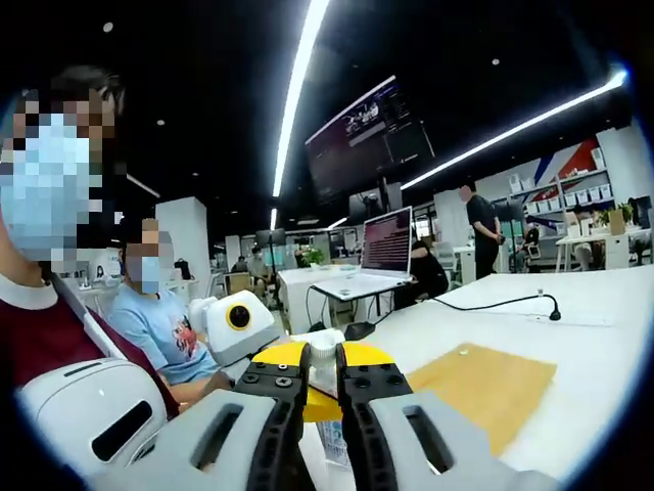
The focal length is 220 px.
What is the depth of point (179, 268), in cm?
343.0
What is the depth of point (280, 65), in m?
1.564
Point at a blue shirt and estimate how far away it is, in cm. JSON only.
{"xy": [155, 324], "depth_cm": 43.9}
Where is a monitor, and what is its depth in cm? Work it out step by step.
Location: (386, 234)
Edge pixels: (385, 271), (388, 214)
Apparent span = sqrt((388 - 385)^2 + (271 - 214)^2) = 57 px
Actual span: about 22.3 cm
Depth = focal length * actual span / apparent span = 220 * 22.3 / 57 = 86.1 cm
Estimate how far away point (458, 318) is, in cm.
51.8
